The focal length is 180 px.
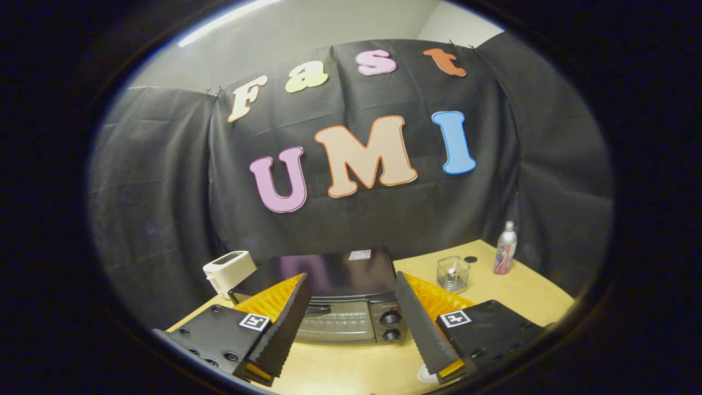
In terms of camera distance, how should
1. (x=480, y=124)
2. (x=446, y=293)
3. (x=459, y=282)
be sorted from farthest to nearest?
(x=480, y=124)
(x=459, y=282)
(x=446, y=293)

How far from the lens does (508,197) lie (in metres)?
0.627

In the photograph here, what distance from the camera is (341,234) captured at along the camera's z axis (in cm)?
72.8

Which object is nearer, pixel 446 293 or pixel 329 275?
pixel 446 293

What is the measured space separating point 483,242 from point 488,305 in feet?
2.510

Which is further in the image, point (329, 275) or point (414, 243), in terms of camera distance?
point (414, 243)

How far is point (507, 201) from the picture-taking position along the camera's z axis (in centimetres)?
63.1

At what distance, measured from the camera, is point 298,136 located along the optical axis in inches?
26.74

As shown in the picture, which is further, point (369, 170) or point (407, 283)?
point (369, 170)

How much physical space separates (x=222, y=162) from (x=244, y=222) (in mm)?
395

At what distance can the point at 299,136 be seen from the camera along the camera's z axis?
26.69 inches

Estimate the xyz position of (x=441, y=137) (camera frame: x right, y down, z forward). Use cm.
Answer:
(34.7, -30.9, 61.5)

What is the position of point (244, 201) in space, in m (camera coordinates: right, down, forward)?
(-0.543, -0.017, 0.763)

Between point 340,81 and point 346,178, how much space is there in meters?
0.519

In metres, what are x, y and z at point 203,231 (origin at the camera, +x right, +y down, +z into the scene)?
(-0.857, 0.173, 0.736)

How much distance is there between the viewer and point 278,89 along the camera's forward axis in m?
0.667

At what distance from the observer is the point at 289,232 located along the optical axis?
75.5cm

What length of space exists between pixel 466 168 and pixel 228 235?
4.026 feet

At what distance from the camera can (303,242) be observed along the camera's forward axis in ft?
2.478

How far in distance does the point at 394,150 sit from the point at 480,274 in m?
0.595

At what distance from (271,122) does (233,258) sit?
28.12 inches

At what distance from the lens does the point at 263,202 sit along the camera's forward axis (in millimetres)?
748

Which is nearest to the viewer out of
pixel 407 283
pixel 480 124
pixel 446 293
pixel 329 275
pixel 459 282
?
pixel 446 293
